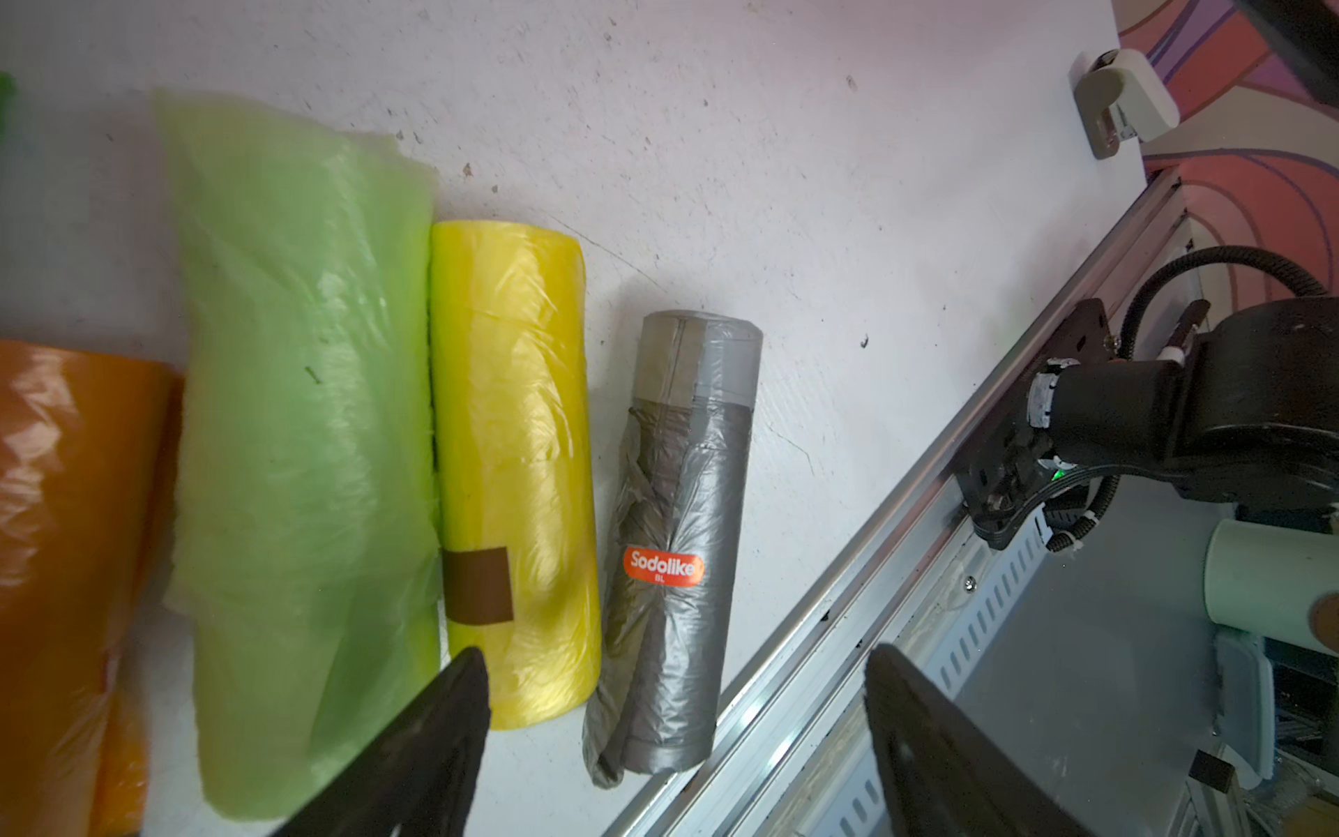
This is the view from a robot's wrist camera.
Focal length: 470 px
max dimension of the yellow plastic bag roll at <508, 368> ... 12.7cm
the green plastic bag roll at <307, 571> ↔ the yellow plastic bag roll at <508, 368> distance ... 6.0cm
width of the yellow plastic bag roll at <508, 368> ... 4.1cm
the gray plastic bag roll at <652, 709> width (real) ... 4.3cm
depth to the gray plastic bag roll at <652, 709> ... 14.9cm
